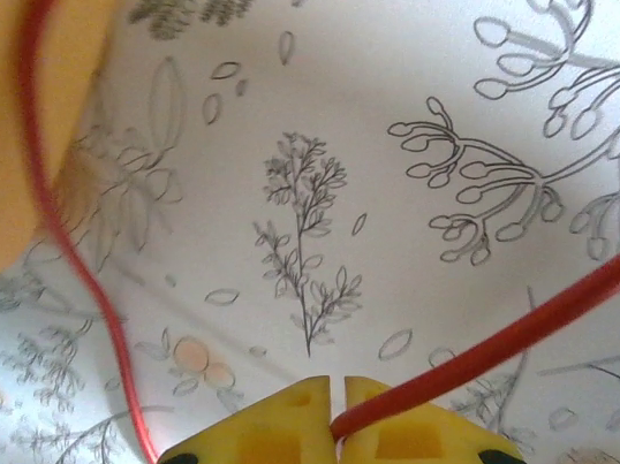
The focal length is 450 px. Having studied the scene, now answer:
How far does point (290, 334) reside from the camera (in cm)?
11.4

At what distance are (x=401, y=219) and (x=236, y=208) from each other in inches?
1.49

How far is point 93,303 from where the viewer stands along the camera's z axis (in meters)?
0.132

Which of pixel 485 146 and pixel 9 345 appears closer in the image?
pixel 485 146

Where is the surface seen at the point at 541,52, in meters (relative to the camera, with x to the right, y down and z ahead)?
(0.040, -0.031, 0.074)

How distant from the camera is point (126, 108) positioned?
4.11 inches

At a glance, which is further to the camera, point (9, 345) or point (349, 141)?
point (9, 345)

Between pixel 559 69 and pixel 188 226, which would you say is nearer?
pixel 559 69

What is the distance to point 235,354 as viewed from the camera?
12.3 cm

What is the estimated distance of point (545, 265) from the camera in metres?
0.088

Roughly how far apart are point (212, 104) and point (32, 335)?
0.103 m

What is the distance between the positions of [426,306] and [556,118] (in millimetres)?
47

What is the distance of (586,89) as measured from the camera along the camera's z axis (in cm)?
7.4

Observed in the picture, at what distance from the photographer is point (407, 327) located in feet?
0.338

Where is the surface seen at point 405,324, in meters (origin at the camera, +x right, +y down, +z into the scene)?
(0.022, 0.021, 0.103)

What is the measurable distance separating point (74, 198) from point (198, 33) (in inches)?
2.23

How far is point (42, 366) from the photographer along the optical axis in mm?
152
